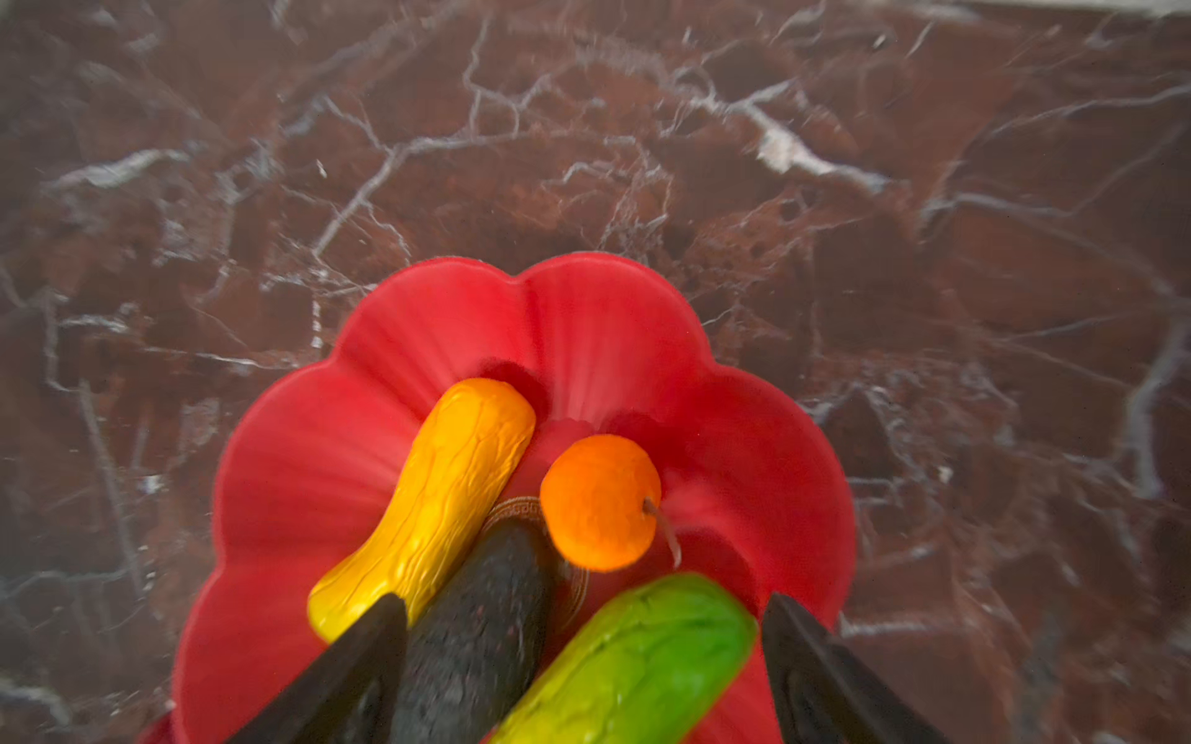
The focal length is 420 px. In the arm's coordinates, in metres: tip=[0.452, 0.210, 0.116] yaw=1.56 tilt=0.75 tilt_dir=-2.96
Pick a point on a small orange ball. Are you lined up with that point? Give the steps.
Small orange ball: at (599, 503)
Spot straight below the gripper: (607, 567)
Offset right in the image: about -0.002 m
Offset up in the image: about 0.022 m
Image right, in the arm's axes = (cos(yaw), sin(yaw)) = (cos(1.56), sin(1.56)) = (0.011, 1.000)
Image up, in the arm's axes = (-sin(yaw), cos(yaw)) = (-1.000, 0.011)
Move = offset right * image right + offset up * image up = -0.002 * (0.011, 1.000) + 0.022 * (-1.000, 0.011) = (-0.022, -0.002) m
New position = tip + move = (0.452, 0.210) + (-0.022, -0.002) = (0.430, 0.208) m
Length of the move = sqrt((-0.022)^2 + (-0.002)^2) = 0.022 m
Lined up (within 0.02 m)? 0.022 >= 0.02, so no
